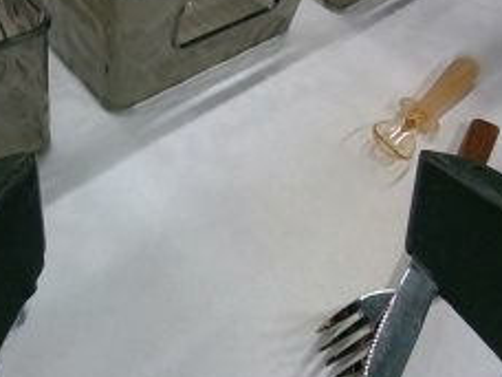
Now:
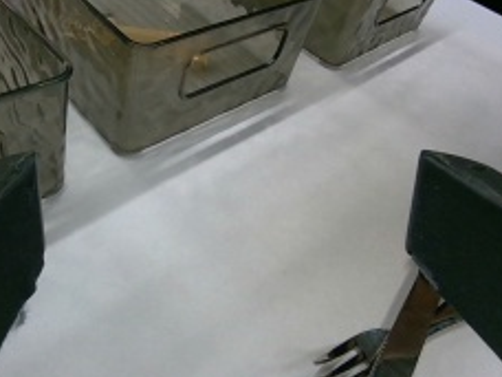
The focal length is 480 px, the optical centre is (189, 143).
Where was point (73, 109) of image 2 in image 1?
[58, 62]
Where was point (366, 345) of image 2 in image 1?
[369, 309]
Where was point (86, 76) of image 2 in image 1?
[70, 25]
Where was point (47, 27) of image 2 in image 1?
out of view
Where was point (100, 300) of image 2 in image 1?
[92, 269]
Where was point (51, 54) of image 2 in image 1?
[27, 3]
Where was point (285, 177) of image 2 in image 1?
[286, 131]
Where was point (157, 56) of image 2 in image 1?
[147, 2]
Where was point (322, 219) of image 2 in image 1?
[326, 176]
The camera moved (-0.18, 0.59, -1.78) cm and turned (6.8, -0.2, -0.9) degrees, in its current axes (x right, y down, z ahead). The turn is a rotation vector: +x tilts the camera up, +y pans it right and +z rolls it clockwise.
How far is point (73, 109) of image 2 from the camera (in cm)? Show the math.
Match in image 1: (58, 62)
Lens distortion: small
Corrected for the turn = (58, 62) rotated by (-6.8, 0.2, 0.9) degrees = (62, 118)
Disparity in x = 62 - 73 = -11 px
Pixels from centre = 62 - 189 = -127 px
Depth = (focal length * move right - pixels from centre * move ahead) / disparity = (480 * (-0.18) - (-127) * (-1.78)) / (-11) = (-86.4 - 226.06) / (-11) = -312.46 / (-11) = 28.4 cm
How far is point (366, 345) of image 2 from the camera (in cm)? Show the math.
Match in image 1: (369, 309)
Lens distortion: small
Corrected for the turn = (369, 309) rotated by (-6.8, 0.2, 0.9) degrees = (377, 379)
Disparity in y = 379 - 345 = 34 px
Pixels from centre = 379 - 143 = 236 px
Depth = (focal length * move down - pixels from centre * move ahead) / disparity = (480 * 0.59 - 236 * (-1.78)) / 34 = (283.2 - (-420.08)) / 34 = 703.28 / 34 = 20.7 cm
